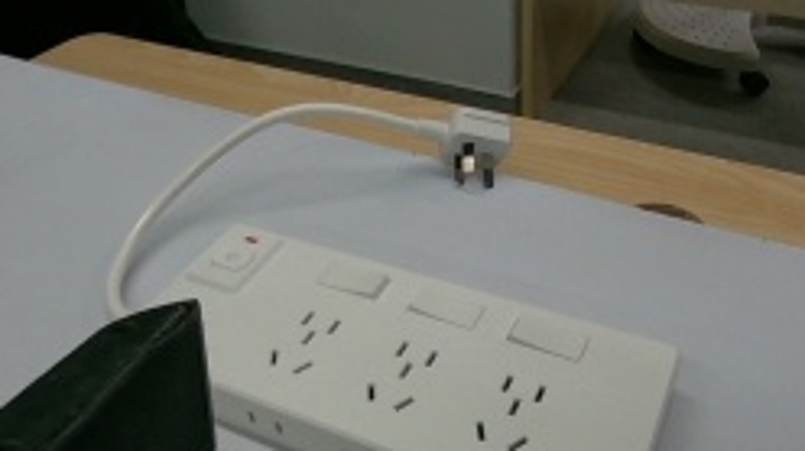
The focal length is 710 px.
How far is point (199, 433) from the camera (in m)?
0.088
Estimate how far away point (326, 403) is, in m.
0.257
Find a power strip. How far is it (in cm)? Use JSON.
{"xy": [478, 403], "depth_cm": 25.3}
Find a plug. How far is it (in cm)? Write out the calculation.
Position in the image: (478, 128)
Endpoints: (442, 143), (507, 150)
Size in the image = √((507 − 442)² + (150 − 143)²) = 65 px
Actual size ≈ 3.6 cm
Depth = focal length × actual size ÷ size in the image = 710 × 3.6 ÷ 65 = 39.3 cm
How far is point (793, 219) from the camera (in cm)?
39.6
